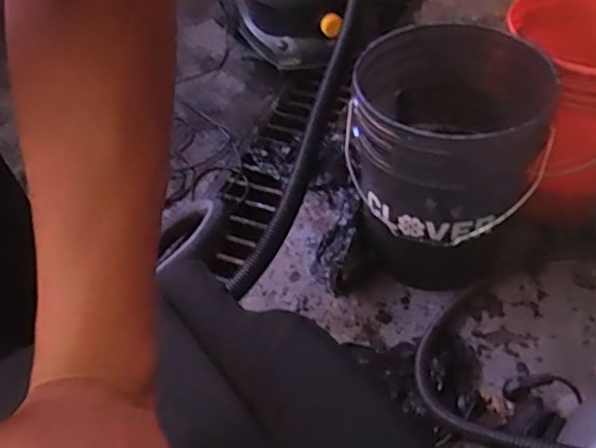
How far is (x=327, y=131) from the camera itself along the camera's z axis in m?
1.51

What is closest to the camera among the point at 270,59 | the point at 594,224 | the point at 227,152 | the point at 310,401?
the point at 310,401

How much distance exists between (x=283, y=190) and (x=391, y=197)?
451mm

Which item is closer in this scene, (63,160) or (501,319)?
(63,160)

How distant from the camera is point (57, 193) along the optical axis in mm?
299

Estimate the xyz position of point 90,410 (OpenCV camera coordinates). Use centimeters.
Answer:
(-9.8, 8.8, 28.4)

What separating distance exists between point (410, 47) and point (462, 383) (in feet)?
2.00

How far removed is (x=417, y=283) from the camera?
1.16m

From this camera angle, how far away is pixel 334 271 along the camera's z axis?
118.0 cm

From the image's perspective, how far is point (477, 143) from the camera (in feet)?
2.64

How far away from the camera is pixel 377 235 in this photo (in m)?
1.24

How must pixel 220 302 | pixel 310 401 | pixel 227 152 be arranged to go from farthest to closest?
pixel 227 152
pixel 220 302
pixel 310 401

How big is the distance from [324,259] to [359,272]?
0.259 ft

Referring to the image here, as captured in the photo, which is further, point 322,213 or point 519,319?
point 322,213

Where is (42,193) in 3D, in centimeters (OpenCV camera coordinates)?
(-12.8, -1.5, 30.1)

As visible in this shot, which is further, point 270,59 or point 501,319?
point 270,59

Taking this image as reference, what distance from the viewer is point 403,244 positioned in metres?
1.21

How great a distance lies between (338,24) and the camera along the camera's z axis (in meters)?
1.58

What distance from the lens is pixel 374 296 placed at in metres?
1.15

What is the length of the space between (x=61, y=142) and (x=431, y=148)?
631mm

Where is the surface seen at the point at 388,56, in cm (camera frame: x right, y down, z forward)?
(17.0, -31.6, 113.7)

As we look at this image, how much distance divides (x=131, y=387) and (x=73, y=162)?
0.382ft

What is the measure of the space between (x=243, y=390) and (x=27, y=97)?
24.4 centimetres
